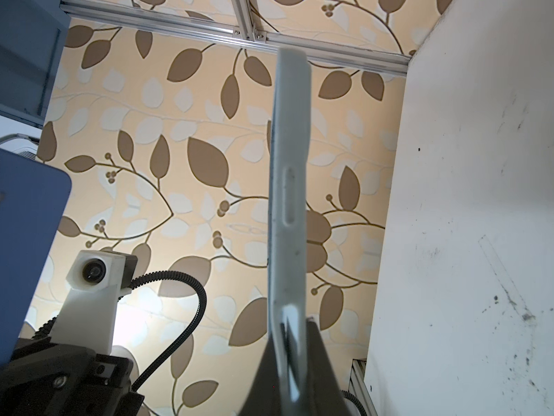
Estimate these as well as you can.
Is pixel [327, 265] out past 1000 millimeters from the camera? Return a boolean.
False

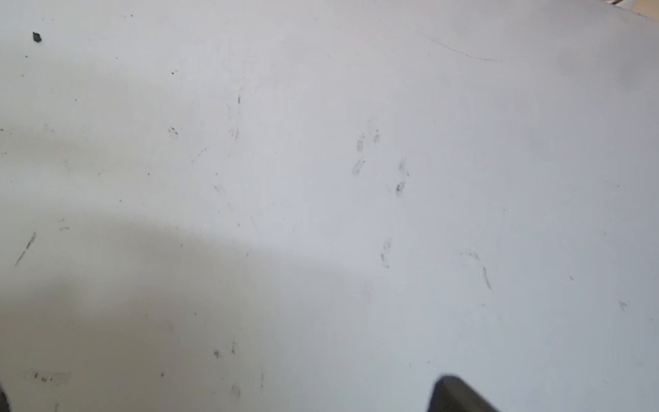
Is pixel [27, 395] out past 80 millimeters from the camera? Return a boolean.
True

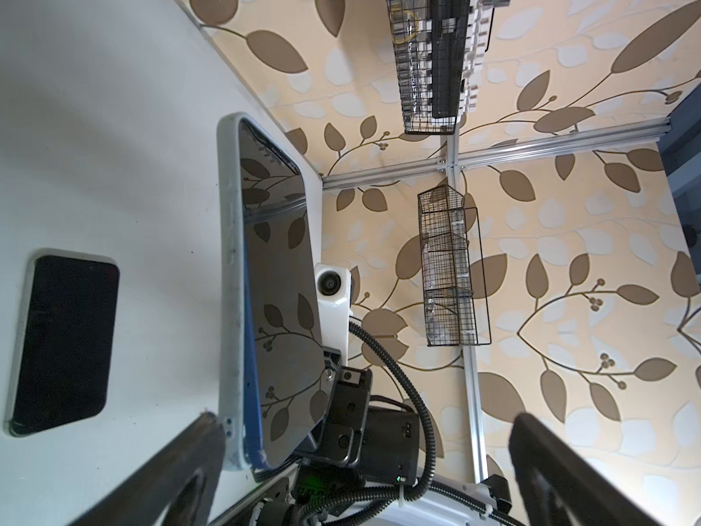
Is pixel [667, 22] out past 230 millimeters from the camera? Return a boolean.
True

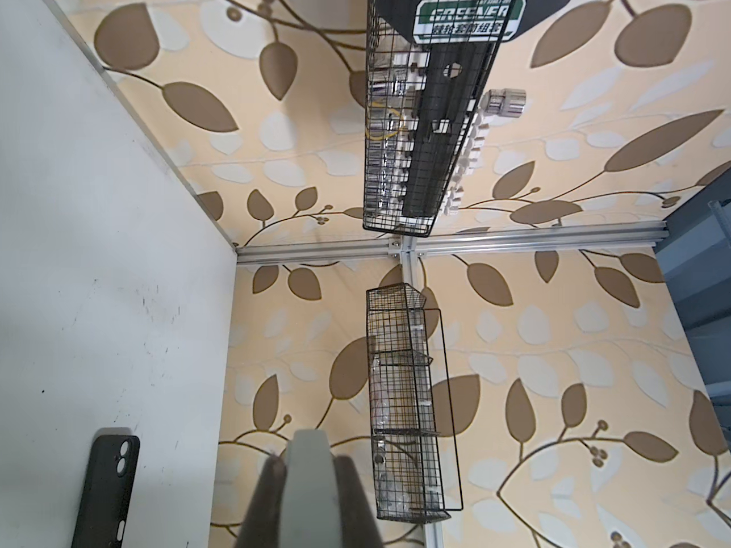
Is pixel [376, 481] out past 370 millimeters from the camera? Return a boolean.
True

